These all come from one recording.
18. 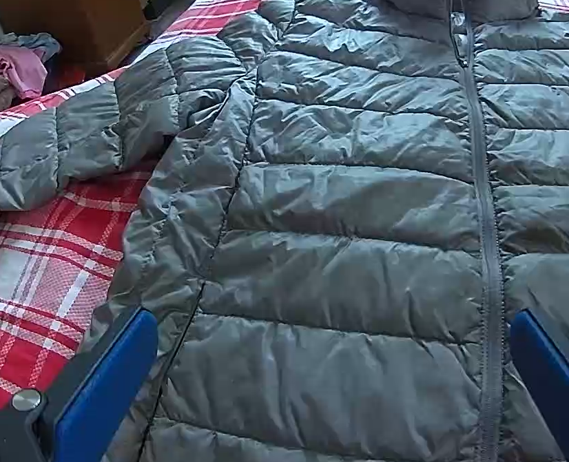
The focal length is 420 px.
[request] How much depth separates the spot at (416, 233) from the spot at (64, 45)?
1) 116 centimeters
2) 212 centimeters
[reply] 1) 116 centimeters
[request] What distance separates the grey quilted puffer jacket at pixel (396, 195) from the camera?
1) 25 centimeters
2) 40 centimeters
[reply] 1) 25 centimeters
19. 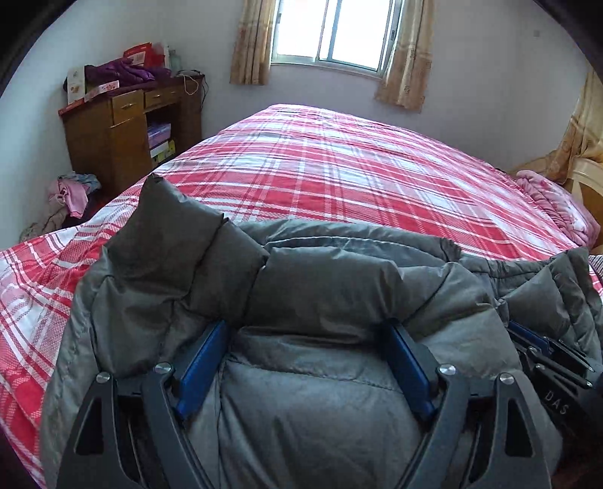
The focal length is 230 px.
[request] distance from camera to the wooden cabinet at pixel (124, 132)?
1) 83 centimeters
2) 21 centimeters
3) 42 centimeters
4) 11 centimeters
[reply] 1) 83 centimeters
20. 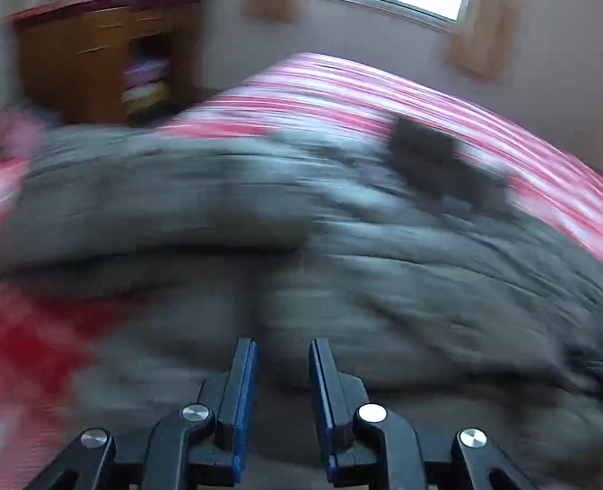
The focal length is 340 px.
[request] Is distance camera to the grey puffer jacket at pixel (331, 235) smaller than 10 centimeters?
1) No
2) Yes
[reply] 1) No
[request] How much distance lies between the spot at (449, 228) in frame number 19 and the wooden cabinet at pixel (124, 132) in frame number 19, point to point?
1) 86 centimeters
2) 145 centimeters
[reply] 2) 145 centimeters
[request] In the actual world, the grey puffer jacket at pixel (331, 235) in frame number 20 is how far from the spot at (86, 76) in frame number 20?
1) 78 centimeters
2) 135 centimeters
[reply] 2) 135 centimeters
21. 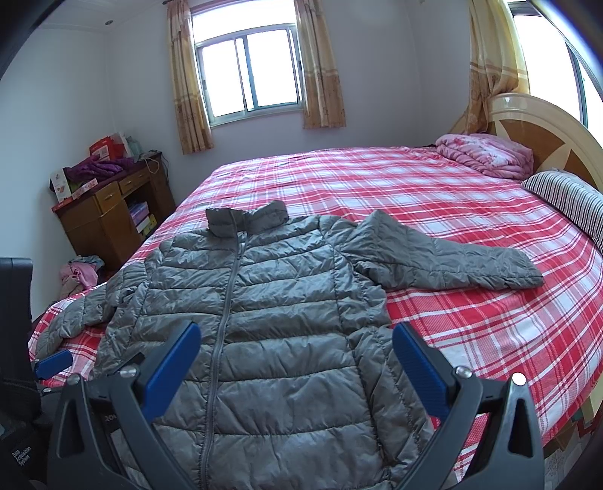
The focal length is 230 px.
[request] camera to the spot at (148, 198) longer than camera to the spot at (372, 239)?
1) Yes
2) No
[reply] 1) Yes
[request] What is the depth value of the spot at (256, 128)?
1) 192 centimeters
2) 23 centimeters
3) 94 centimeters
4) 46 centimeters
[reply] 1) 192 centimeters
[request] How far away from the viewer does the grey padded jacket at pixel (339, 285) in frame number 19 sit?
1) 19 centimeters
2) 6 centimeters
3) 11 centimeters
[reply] 3) 11 centimeters
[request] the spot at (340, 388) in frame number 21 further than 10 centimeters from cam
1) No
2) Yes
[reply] 2) Yes
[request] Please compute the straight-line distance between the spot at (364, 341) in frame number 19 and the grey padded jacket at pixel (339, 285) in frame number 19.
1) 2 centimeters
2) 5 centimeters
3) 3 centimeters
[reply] 3) 3 centimeters
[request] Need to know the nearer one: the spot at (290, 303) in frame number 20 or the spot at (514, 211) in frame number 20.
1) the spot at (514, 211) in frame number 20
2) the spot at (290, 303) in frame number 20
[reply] 2) the spot at (290, 303) in frame number 20
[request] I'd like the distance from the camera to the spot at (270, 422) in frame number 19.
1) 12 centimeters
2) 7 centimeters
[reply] 2) 7 centimeters
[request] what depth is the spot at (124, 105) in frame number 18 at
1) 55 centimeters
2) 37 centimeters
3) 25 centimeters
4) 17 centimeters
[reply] 2) 37 centimeters
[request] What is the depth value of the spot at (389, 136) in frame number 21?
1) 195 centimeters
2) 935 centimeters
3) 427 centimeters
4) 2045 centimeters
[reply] 1) 195 centimeters
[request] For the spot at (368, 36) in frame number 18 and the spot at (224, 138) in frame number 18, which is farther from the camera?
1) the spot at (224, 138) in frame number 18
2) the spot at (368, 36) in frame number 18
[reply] 2) the spot at (368, 36) in frame number 18
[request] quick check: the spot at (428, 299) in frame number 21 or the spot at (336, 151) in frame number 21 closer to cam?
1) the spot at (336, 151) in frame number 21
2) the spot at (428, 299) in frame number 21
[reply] 2) the spot at (428, 299) in frame number 21
